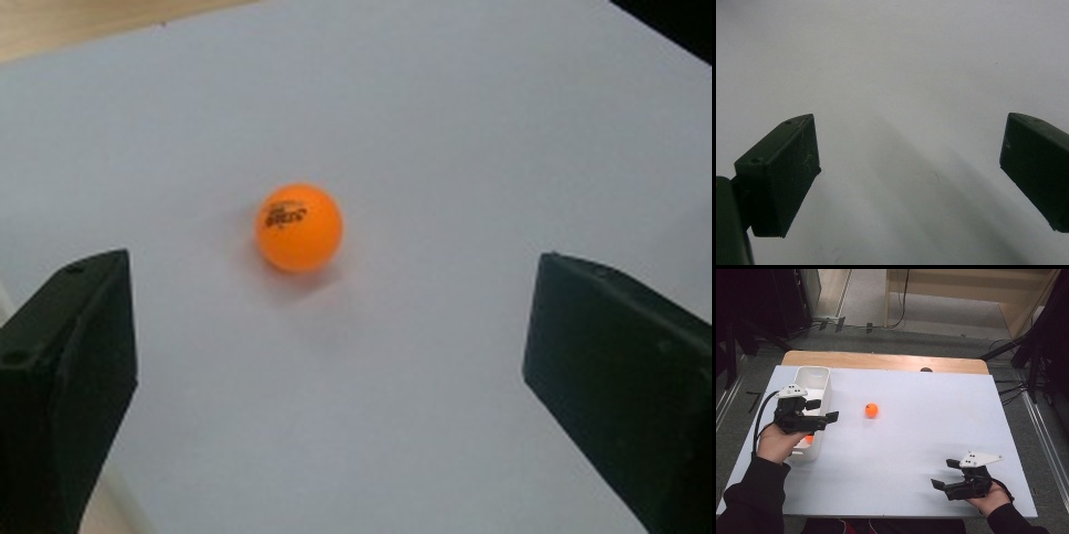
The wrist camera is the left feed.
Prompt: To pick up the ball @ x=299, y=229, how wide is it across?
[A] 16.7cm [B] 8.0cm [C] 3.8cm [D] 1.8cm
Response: C

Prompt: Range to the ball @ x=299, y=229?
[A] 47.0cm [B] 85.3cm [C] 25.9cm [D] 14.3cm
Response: C

